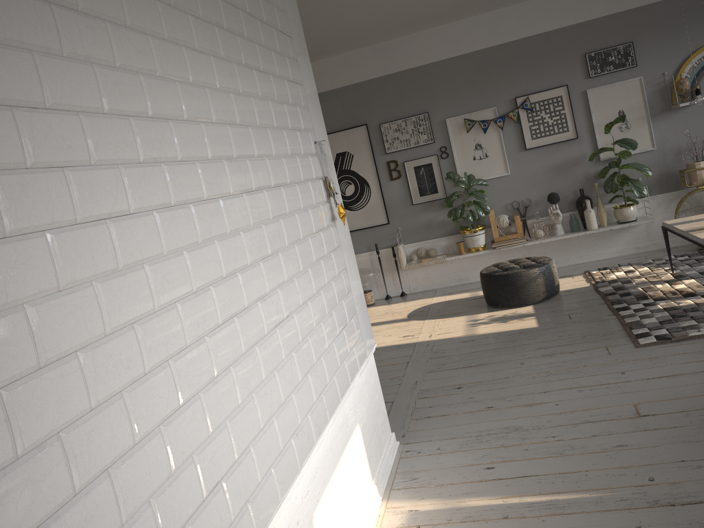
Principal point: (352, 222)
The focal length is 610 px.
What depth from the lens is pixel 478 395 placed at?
3.87 m

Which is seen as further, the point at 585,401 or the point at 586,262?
the point at 586,262

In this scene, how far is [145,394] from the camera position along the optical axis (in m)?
1.34

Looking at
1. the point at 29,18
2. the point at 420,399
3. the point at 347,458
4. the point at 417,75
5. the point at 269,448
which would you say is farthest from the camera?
the point at 417,75

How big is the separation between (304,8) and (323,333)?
341 centimetres

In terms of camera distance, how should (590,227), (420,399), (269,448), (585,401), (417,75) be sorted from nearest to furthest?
(269,448) → (585,401) → (420,399) → (590,227) → (417,75)

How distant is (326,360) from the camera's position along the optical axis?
254cm

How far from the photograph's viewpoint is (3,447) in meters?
0.97

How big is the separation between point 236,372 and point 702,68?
6.49m

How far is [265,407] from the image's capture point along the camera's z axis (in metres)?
1.90

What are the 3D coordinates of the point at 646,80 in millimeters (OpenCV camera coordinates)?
(3187, -1540, 6581)

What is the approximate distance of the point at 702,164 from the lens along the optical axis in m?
6.34

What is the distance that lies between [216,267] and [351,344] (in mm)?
1308

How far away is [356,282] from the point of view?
3.26 m

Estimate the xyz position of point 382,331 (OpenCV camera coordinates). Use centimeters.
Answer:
(30, 107, 594)

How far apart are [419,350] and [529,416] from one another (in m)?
1.71

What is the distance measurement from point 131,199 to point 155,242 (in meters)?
0.12

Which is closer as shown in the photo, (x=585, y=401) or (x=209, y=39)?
(x=209, y=39)

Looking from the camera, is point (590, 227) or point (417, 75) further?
point (417, 75)

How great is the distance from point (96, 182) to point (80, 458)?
56cm

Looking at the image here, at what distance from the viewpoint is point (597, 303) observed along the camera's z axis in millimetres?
5250

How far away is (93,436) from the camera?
1.16m

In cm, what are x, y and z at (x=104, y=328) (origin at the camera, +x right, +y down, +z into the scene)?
(-51, 22, 126)
